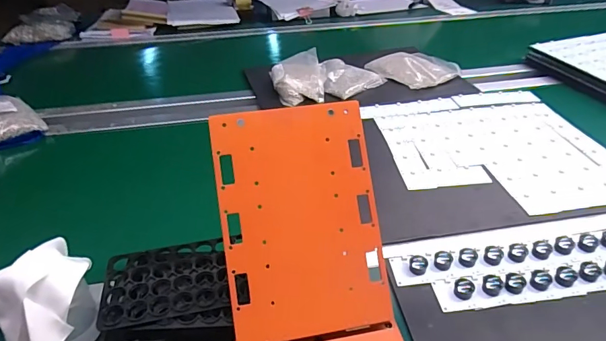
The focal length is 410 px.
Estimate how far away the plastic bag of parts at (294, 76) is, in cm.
93.5
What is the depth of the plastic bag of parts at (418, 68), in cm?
99.3
